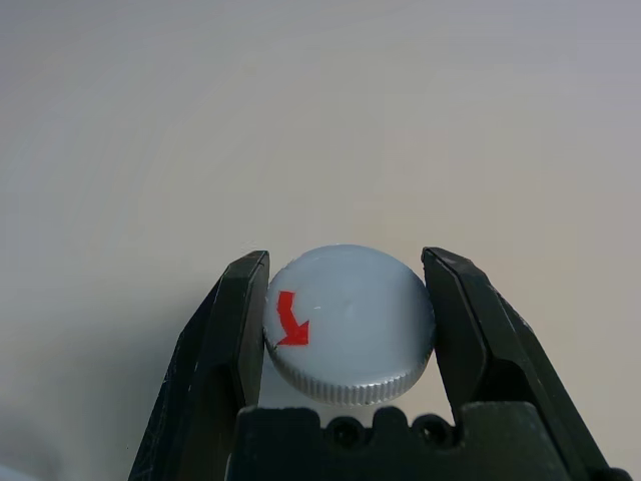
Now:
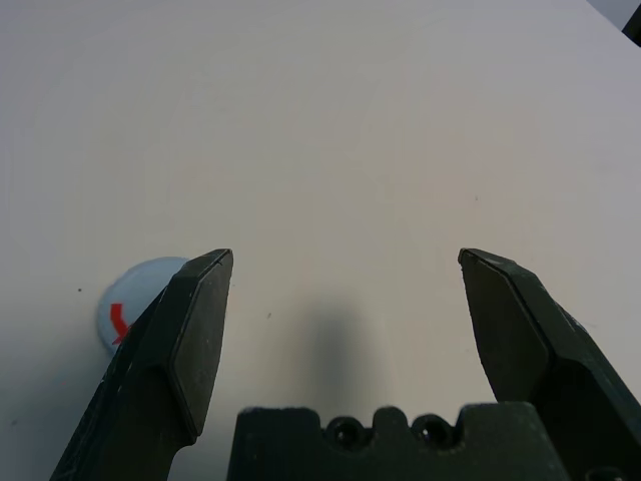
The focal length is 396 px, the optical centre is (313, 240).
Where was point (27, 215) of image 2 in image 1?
[189, 259]
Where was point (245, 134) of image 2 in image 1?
[412, 184]
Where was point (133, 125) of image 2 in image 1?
[292, 167]
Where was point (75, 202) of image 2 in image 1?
[233, 249]
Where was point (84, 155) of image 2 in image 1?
[244, 197]
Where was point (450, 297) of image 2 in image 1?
out of view
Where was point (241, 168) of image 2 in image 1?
[408, 225]
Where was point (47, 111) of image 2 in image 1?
[213, 149]
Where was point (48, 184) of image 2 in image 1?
[209, 226]
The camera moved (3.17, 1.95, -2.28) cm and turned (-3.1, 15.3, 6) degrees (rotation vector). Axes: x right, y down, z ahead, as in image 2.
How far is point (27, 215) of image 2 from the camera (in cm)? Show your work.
Same point in image 1: (189, 259)
Lens distortion: small
Without the rotation = (189, 259) rotated by (3.1, -15.3, -6) degrees = (62, 259)
Shift in y = 259 - 215 = 44 px
Pixels from centre = 259 - 240 = 19 px
Depth = (focal length · move down - pixels from centre · move ahead) / shift = (396 · 1.95 - 19 · (-2.28)) / 44 = (772.2 - (-43.32)) / 44 = 815.52 / 44 = 18.5 cm
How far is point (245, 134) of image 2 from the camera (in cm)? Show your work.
Same point in image 1: (412, 184)
Lens distortion: small
Without the rotation = (412, 184) rotated by (3.1, -15.3, -6) degrees = (298, 159)
Shift in x = 298 - 245 = 53 px
Pixels from centre = 298 - 313 = -15 px
Depth = (focal length · move right - pixels from centre · move ahead) / shift = (396 · 3.17 - (-15) · (-2.28)) / 53 = (1255.32 - 34.2) / 53 = 1221.12 / 53 = 23.0 cm
